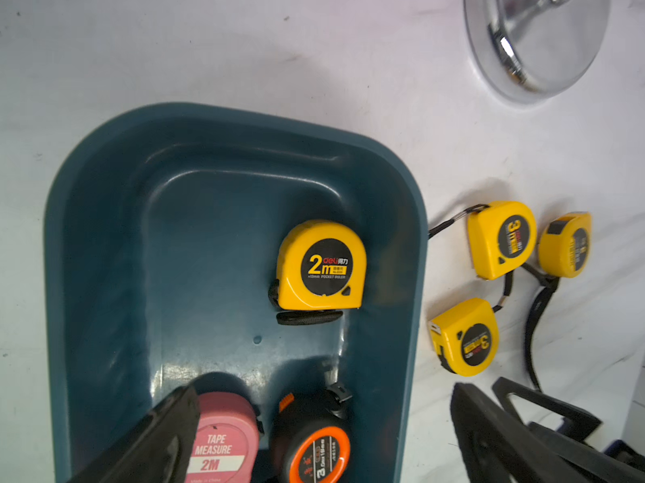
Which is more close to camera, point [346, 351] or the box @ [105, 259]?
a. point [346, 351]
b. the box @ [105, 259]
b
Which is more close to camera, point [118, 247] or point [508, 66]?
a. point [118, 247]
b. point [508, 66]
a
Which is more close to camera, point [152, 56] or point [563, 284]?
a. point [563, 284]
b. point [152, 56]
b
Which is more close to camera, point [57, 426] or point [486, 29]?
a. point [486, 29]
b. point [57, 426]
b
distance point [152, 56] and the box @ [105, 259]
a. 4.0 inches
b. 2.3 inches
a
